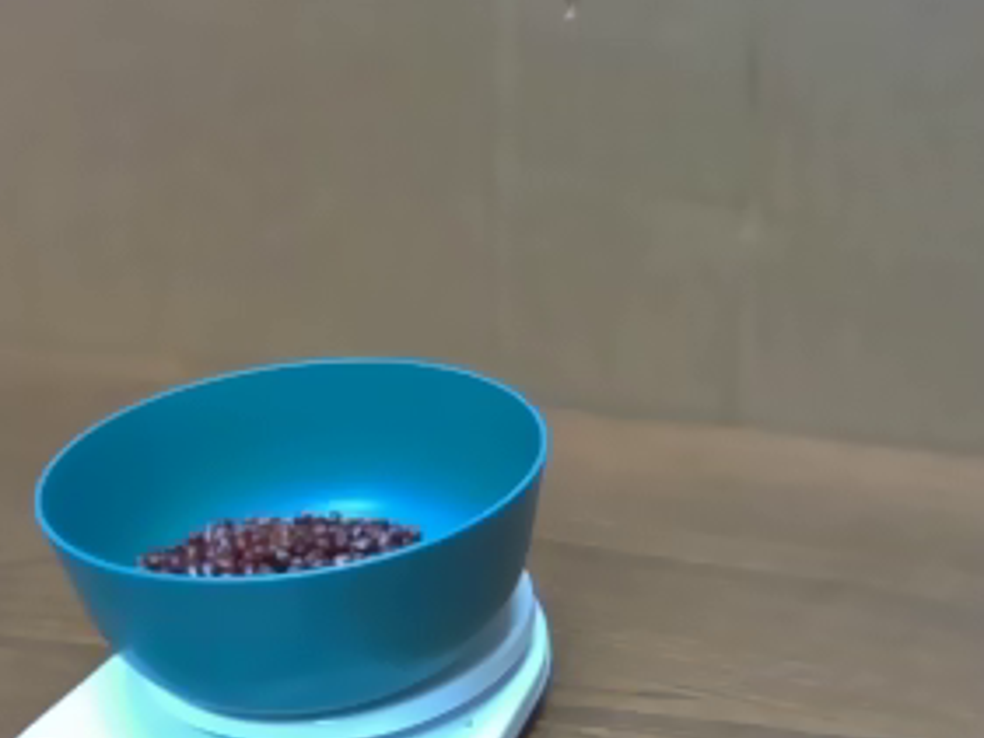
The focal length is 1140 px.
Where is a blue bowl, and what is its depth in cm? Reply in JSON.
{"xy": [404, 442], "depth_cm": 45.2}
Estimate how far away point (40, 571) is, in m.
0.521
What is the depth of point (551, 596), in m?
0.484
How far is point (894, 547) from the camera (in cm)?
51.1
